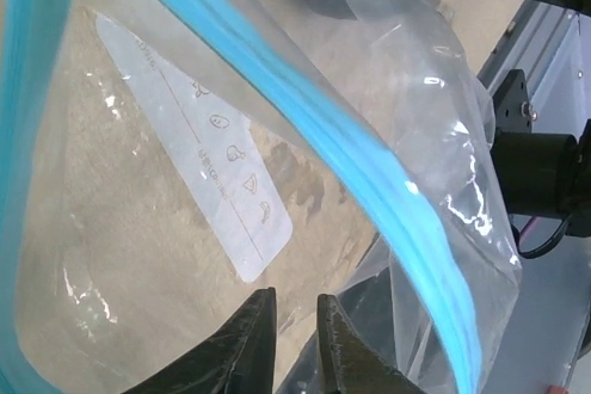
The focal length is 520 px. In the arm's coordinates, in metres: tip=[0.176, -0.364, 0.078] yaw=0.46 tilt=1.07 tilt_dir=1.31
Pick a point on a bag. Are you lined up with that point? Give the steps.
Bag: at (165, 208)
Spot straight below the gripper: (156, 266)
Error right in the image ≈ 0.004 m
Error up in the image ≈ 0.022 m
Image right, in the arm's axes = (cos(yaw), sin(yaw)) = (cos(0.46), sin(0.46)) = (0.896, 0.444)
Image up, in the arm's axes = (-sin(yaw), cos(yaw)) = (-0.444, 0.896)
Move = error right × image right + error up × image up = 0.004 × (0.896, 0.444) + 0.022 × (-0.444, 0.896) = (-0.006, 0.021) m
Goal = tip + move = (0.176, -0.364) + (-0.006, 0.021) = (0.170, -0.343) m
Length of the move = √((-0.006)² + 0.021²) = 0.022 m
Lined up (within 0.02 m)? 0.022 ≥ 0.02, so no
